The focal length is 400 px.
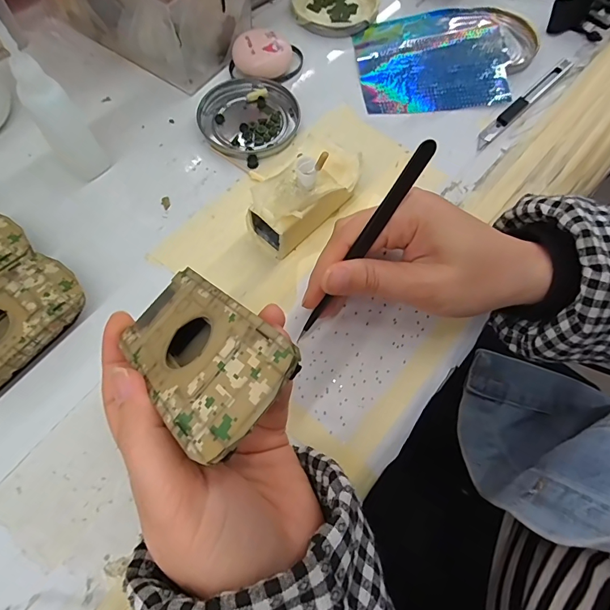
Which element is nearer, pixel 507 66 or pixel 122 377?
pixel 122 377

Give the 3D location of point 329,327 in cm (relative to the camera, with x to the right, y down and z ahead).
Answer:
(1.6, 1.5, 26.0)

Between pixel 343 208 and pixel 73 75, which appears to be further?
pixel 73 75

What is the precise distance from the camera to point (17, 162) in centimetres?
30.5

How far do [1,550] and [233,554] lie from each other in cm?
15.5

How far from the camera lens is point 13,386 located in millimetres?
240

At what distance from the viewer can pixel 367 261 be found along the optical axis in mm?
215

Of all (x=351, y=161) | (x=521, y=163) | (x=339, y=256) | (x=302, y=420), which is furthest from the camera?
(x=521, y=163)

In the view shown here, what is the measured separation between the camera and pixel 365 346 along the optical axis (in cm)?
25.6

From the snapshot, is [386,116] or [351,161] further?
[386,116]

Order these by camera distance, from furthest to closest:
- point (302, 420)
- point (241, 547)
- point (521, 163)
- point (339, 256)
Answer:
point (521, 163) > point (302, 420) > point (339, 256) > point (241, 547)

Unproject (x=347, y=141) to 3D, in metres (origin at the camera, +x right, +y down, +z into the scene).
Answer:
(0.034, -0.132, 0.325)

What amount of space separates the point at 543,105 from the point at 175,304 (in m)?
0.348

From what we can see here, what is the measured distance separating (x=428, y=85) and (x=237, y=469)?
1.106ft

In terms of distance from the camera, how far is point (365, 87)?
0.346 metres

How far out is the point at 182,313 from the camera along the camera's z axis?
17.8 cm

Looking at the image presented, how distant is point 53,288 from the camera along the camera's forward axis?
0.243 m

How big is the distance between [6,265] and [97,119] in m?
0.148

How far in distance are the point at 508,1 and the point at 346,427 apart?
43.7 centimetres

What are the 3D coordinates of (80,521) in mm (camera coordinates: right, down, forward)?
(-120, 115, 214)

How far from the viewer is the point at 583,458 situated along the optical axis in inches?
9.46

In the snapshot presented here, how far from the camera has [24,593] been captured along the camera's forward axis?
202mm

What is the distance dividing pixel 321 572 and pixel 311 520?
39mm
